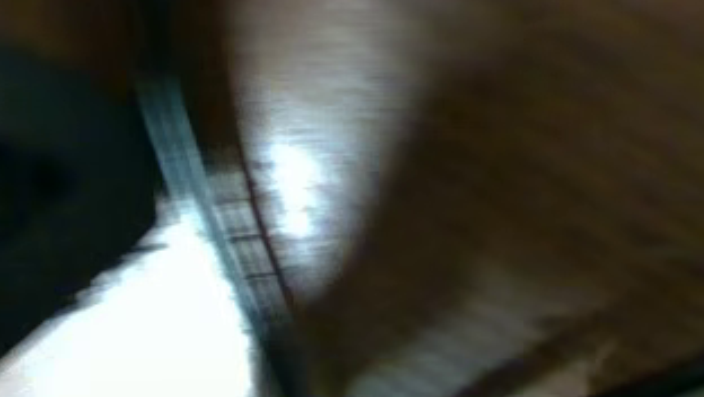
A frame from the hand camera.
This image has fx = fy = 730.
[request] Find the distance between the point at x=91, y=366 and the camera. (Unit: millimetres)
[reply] 110mm
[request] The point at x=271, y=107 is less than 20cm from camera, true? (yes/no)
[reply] Yes
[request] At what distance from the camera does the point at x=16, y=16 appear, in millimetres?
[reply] 96mm
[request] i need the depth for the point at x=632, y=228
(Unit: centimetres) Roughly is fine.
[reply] 9cm
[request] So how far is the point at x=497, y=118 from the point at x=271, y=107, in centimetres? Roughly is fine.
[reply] 3cm
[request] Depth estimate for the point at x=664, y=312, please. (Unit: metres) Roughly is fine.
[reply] 0.09m
